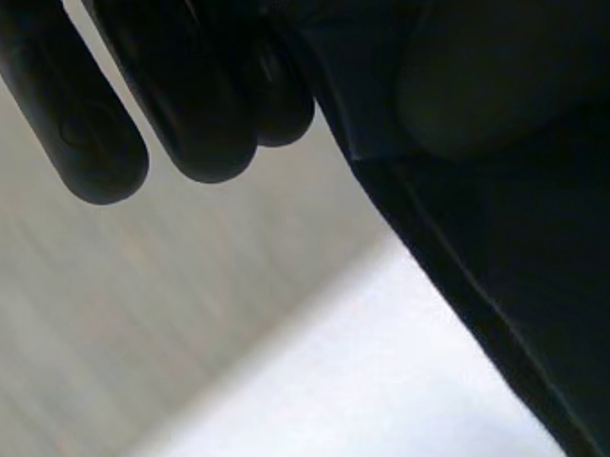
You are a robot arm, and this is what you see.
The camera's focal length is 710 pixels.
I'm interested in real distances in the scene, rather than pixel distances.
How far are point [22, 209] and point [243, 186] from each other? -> 0.182 m.
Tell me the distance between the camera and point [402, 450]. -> 0.401 m.
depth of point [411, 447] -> 0.399 m.
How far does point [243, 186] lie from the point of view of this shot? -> 0.602 m.
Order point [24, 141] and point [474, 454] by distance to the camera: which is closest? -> Point [474, 454].
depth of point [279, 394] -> 0.554 m.
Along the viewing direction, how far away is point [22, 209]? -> 0.569 m.
